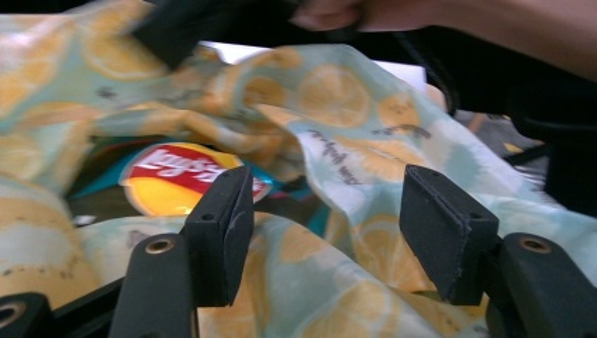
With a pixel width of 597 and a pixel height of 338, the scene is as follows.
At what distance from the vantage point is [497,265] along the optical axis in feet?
0.206

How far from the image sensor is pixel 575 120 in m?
0.259

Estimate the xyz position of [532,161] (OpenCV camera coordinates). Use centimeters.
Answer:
(87.2, -3.0, 112.9)

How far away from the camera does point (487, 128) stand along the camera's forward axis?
1.364 m

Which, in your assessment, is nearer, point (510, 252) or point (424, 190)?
point (510, 252)

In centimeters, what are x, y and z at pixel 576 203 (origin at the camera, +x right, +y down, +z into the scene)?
(30.2, 3.7, 32.9)

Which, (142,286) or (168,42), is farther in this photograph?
(168,42)

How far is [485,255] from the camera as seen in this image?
66 millimetres

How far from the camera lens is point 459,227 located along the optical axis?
68 mm

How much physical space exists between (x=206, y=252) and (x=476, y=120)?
62.47 inches

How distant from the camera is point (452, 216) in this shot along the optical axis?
7.1cm

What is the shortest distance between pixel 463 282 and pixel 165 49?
0.360ft

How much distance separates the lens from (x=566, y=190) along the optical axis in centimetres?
32.5

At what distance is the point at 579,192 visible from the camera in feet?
1.046

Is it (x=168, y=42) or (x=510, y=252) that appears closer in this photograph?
(x=510, y=252)

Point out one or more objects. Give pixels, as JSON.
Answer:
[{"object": "packet", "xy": [179, 175]}]

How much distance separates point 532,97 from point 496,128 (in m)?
1.269

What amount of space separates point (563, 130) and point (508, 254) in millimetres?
274
